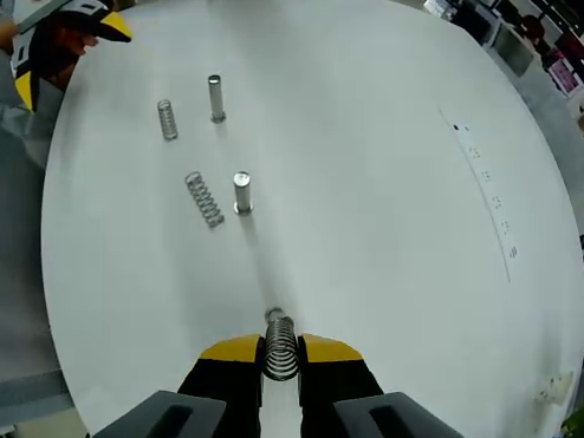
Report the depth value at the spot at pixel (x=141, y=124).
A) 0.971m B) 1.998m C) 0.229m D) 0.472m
C)
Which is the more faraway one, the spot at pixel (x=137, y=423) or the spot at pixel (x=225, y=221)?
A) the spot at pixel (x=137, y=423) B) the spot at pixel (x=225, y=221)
B)
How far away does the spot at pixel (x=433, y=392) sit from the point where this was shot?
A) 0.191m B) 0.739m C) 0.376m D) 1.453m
A)
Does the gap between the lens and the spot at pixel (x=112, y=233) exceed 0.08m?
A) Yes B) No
A)
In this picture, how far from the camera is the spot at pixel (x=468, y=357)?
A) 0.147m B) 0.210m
B)
